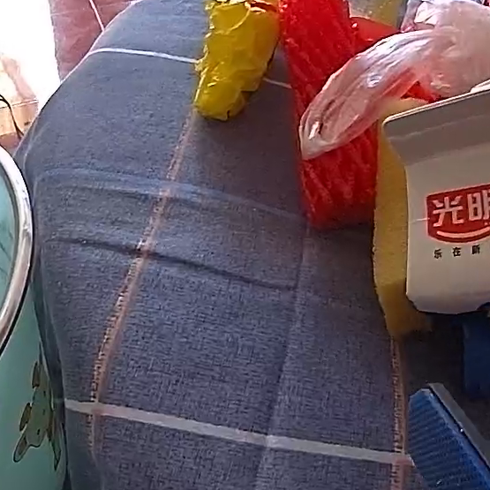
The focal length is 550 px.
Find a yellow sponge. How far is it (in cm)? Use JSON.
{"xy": [389, 215], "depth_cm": 16.1}
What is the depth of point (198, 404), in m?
0.149
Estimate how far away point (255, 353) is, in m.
0.160
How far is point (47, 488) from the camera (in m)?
0.304
